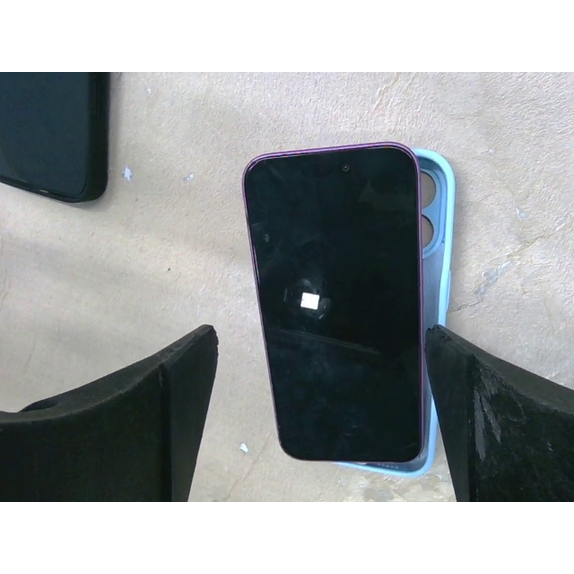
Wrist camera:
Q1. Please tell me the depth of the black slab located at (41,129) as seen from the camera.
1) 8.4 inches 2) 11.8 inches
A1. 1

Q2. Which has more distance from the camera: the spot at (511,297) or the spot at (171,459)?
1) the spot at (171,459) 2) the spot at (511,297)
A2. 2

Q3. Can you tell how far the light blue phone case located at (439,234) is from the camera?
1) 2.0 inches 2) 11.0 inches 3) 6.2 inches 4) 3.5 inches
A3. 3

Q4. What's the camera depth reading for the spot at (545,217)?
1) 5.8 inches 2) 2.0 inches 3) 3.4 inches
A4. 1

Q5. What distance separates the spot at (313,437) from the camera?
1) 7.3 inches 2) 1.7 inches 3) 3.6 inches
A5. 1

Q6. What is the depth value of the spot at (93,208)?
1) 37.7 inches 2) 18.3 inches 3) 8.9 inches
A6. 3

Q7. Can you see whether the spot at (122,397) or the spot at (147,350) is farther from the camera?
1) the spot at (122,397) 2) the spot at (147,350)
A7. 2

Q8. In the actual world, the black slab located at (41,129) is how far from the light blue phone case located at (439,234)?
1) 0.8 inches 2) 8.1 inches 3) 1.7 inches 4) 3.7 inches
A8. 2

